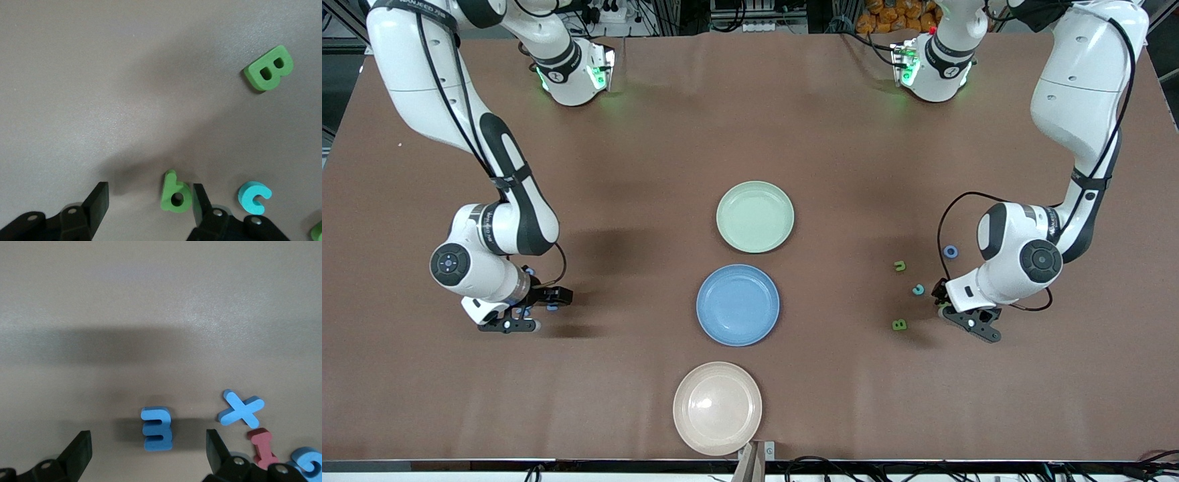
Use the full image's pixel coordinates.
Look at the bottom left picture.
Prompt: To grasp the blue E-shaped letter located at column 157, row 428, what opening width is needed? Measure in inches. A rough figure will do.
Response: 1 inch

